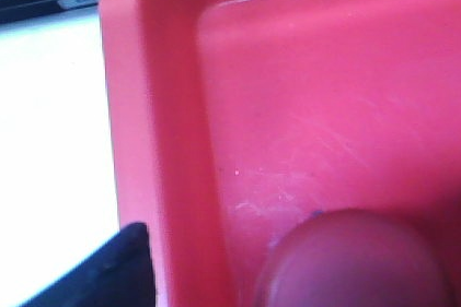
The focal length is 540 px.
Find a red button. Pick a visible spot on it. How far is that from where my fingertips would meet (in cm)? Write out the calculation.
Where the fingertips would meet: pixel (323, 258), depth ≈ 11.7 cm
Red button: pixel (354, 298), depth ≈ 9.7 cm
Forward = object depth - fingertip depth = 9.7 - 11.7 = -2.0 cm
Right of the fingertips ≈ 0.5 cm
Down from the fingertips ≈ 0.2 cm
Total distance = √(forward² + right² + down²) = √((-2.0)² + 0.5² + 0.2²) = 2.1 cm
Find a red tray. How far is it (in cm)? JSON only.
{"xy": [423, 70], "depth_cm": 18.9}
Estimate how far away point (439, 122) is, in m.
0.184
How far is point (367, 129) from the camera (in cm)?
18.5
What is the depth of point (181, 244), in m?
0.155
